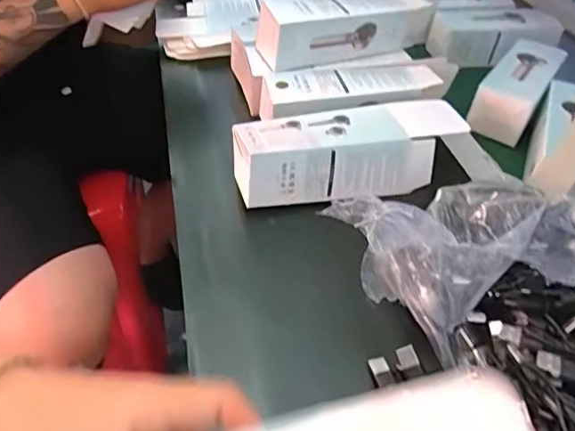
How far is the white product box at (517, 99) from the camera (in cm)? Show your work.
Edge pixels: (539, 42), (485, 136)
True size: about 13.1 cm
Size in pixels = sqrt((539 - 485)^2 + (136 - 42)^2) = 108 px
Focal length: about 530 px
Distance from the camera = focal length * true size / size in pixels = 530 * 13.1 / 108 = 64.3 cm
